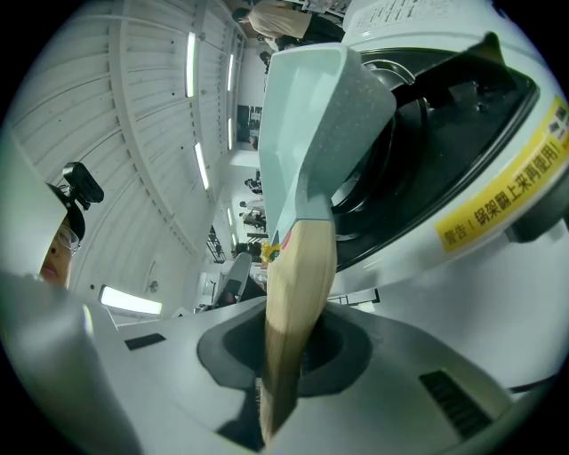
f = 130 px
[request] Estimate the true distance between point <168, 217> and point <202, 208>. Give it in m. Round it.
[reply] Roughly 1.97 m.
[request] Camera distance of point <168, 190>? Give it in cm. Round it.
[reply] Looks like 230 cm.
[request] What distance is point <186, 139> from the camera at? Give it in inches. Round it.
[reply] It's roughly 100 in from the lens.
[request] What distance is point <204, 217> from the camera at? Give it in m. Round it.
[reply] It's roughly 4.31 m from the lens.
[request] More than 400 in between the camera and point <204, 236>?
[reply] No
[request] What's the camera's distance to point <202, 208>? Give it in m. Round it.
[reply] Close to 4.15 m.
